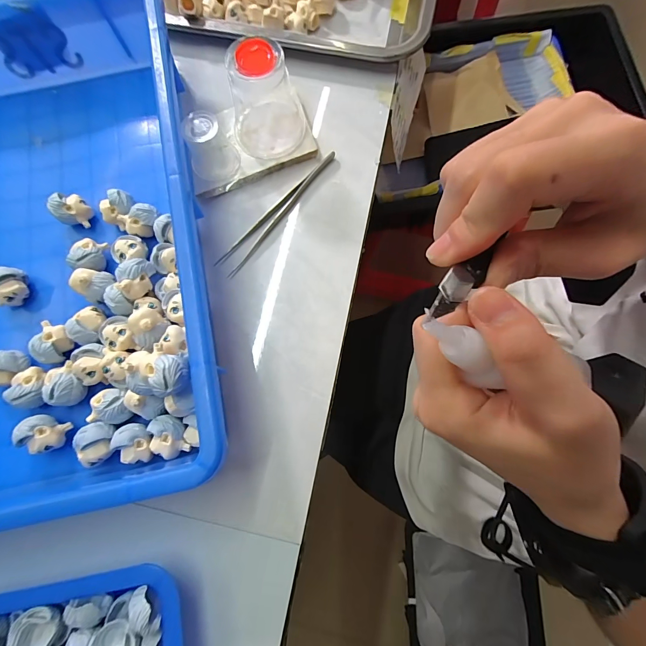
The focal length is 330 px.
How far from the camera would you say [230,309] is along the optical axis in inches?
10.08

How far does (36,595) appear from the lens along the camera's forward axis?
0.192 metres

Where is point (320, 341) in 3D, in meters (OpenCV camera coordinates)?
(-0.002, 0.014, 0.250)

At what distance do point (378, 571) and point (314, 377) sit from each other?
37.24 inches

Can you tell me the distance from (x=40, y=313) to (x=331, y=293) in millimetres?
226

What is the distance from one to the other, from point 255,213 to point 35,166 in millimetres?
195

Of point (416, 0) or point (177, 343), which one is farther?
point (416, 0)

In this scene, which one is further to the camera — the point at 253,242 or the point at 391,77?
the point at 391,77

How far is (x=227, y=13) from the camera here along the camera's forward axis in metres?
0.296

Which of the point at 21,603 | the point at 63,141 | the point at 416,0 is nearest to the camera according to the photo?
the point at 21,603

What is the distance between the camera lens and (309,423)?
0.779 feet

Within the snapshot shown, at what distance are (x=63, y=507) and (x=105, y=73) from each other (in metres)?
0.354

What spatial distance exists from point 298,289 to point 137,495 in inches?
6.45

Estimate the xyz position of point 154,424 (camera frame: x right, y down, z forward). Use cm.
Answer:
(-10.7, 6.5, 21.1)

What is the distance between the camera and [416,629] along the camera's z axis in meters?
0.804

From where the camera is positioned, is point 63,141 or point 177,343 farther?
point 63,141

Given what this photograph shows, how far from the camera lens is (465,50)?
0.532 m

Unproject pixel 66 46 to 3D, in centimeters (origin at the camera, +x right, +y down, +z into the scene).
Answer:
(-21.6, -23.3, 28.0)

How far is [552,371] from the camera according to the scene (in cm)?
11.0

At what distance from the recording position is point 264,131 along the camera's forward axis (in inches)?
11.03

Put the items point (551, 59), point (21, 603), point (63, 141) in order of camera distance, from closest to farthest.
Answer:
point (21, 603) → point (63, 141) → point (551, 59)

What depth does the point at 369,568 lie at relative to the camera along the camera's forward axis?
2.988 ft

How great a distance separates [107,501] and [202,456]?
53mm
